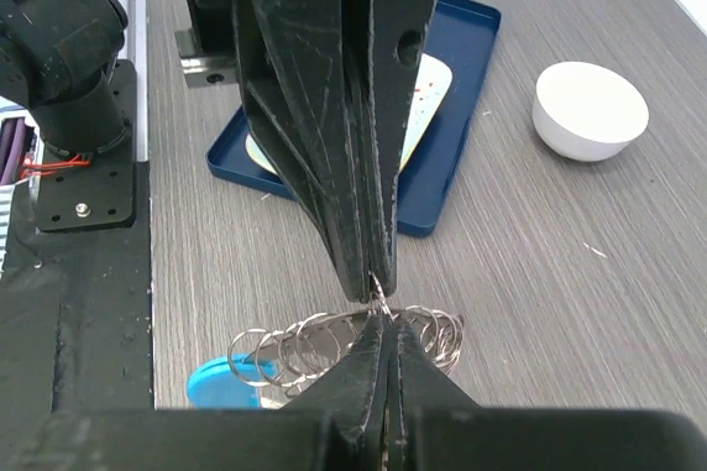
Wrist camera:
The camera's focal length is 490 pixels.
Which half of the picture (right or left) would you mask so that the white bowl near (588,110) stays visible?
left
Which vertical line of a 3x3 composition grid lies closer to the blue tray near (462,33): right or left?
right
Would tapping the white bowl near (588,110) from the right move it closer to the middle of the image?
yes
